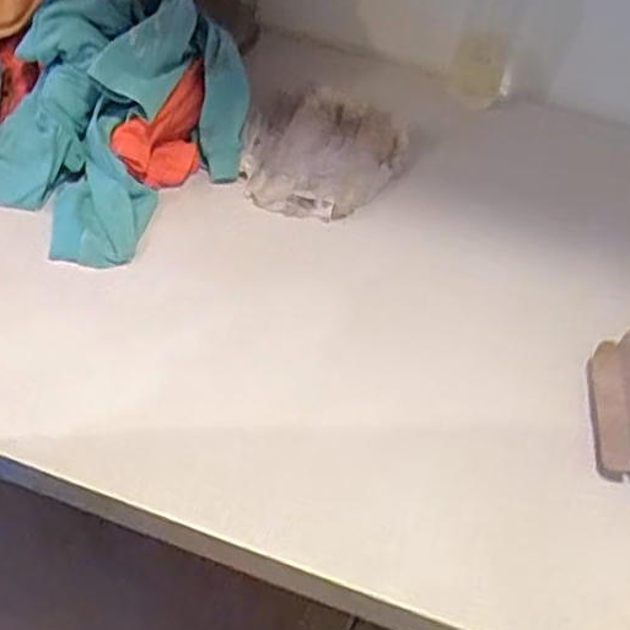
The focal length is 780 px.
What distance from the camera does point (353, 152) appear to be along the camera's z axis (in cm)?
77.1

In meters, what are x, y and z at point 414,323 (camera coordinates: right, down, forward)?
(0.081, 0.007, 0.657)

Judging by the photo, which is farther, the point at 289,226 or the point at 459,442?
the point at 289,226

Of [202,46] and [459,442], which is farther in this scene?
[202,46]

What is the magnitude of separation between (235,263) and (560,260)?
0.309 m

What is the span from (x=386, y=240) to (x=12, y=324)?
13.00 inches

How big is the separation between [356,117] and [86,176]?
0.297 m

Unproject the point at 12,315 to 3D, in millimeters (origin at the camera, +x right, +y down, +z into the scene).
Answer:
(-245, 0, 620)

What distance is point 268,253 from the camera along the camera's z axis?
692mm

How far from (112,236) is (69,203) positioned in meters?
0.060

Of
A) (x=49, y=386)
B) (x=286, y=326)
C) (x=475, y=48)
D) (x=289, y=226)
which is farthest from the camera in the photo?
(x=475, y=48)

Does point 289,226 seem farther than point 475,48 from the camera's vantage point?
No

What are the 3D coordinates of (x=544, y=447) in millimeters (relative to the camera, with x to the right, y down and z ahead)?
(169, 98, 598)

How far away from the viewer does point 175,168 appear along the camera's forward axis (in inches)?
28.81

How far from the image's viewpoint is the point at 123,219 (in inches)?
26.98

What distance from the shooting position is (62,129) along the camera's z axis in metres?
0.683

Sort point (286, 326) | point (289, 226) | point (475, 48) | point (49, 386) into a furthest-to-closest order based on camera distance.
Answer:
1. point (475, 48)
2. point (289, 226)
3. point (286, 326)
4. point (49, 386)

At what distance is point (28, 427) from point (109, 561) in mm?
202

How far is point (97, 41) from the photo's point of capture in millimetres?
679

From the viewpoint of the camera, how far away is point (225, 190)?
2.395 ft

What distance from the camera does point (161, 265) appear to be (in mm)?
673

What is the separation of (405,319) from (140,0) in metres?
0.377

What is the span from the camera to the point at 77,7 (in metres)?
0.686
